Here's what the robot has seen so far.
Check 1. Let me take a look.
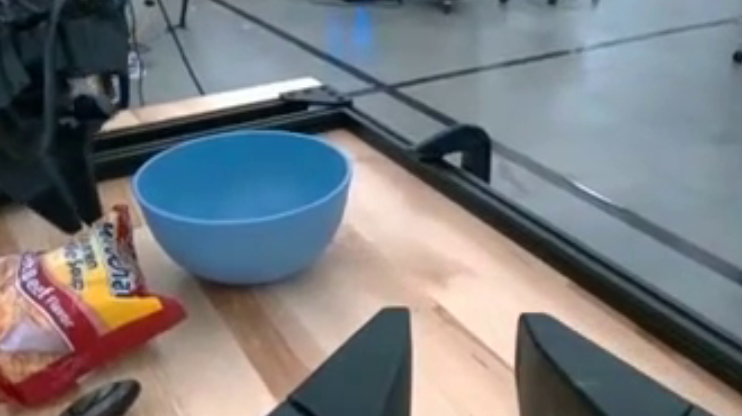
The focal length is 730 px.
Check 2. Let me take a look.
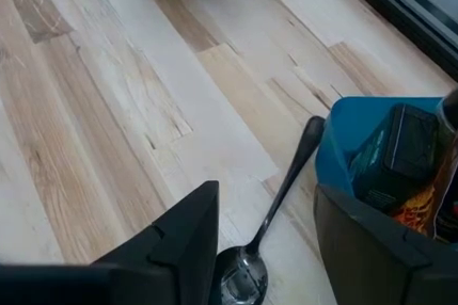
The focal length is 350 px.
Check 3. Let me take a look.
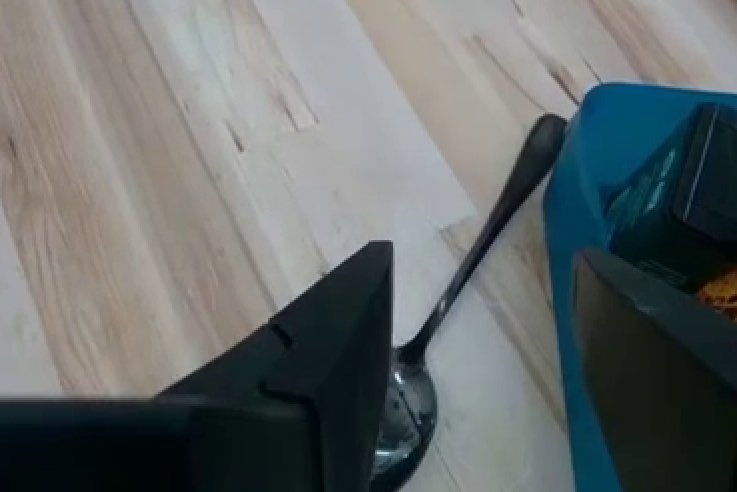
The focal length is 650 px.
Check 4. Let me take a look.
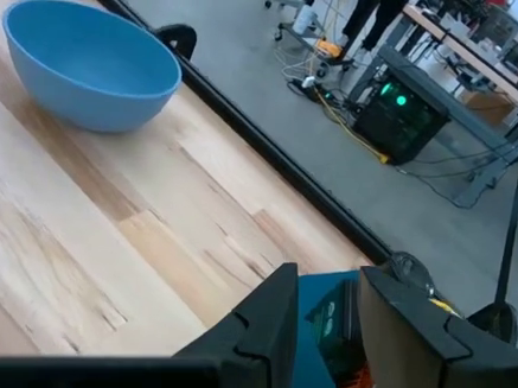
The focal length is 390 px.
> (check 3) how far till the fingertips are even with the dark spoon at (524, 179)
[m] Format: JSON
{"estimate_m": 0.186}
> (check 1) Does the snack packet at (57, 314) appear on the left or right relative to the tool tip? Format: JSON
{"estimate": "left"}
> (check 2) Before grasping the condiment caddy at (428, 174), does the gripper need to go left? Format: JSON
{"estimate": false}
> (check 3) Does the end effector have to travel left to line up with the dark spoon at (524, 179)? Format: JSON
{"estimate": false}
